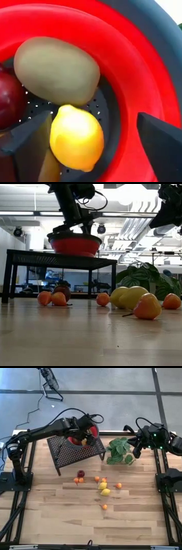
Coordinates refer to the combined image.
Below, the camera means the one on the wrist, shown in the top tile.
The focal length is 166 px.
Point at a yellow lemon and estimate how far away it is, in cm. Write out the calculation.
Location: (76, 137)
Endpoints: (65, 167), (86, 111)
Size in the image = sqrt((86 - 65)^2 + (167 - 111)^2) = 60 px
Actual size: about 4.4 cm
Depth = focal length * actual size / size in the image = 166 * 4.4 / 60 = 12.2 cm
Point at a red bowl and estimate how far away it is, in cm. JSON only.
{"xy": [129, 77], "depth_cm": 12.9}
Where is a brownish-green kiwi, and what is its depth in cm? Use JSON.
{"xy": [57, 70], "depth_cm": 11.8}
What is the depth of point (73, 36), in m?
0.131
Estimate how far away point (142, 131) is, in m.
0.098
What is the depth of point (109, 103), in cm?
15.7
